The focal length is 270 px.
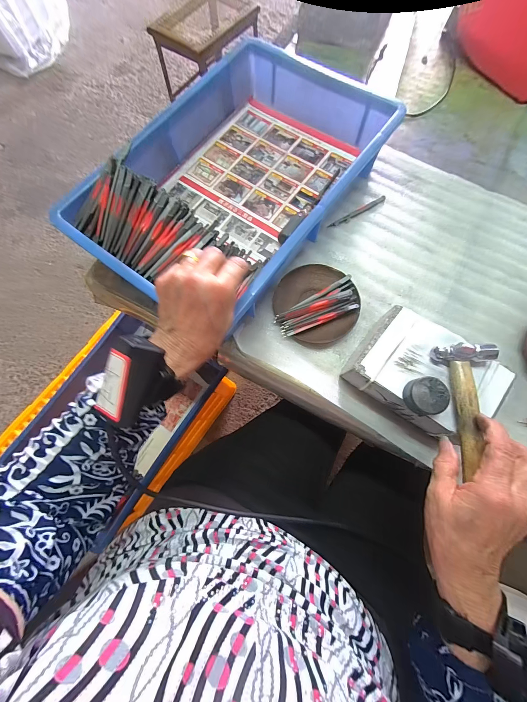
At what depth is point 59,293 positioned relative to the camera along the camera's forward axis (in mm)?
1006

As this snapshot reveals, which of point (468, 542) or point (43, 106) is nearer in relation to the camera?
point (468, 542)

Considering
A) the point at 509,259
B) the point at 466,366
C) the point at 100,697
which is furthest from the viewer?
the point at 509,259

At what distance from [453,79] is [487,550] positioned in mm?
743

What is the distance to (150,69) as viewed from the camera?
1322 millimetres

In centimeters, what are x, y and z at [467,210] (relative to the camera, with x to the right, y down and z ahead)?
(31.4, -21.7, 41.5)

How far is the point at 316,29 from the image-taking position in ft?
1.722

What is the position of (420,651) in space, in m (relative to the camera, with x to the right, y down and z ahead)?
(0.141, 0.271, 0.242)

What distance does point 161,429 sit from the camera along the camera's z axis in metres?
0.617

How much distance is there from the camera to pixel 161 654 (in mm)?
156

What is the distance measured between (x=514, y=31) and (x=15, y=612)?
0.970 metres

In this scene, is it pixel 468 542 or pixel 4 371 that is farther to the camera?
pixel 4 371

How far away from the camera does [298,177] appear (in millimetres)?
442

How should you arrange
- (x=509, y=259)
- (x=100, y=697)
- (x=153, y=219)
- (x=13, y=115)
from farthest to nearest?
(x=13, y=115) > (x=509, y=259) > (x=153, y=219) > (x=100, y=697)

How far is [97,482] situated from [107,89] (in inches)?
71.45

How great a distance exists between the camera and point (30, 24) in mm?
1297

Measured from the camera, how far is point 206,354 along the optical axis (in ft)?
0.840

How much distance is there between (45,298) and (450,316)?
123.7 centimetres

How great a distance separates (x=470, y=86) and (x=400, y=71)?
0.130 metres

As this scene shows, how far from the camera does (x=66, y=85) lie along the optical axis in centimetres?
129.8

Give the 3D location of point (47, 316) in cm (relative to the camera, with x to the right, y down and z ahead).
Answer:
(-77.6, -12.5, 96.8)

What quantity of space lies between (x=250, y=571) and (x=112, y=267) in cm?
35.8

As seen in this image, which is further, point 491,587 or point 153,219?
point 153,219
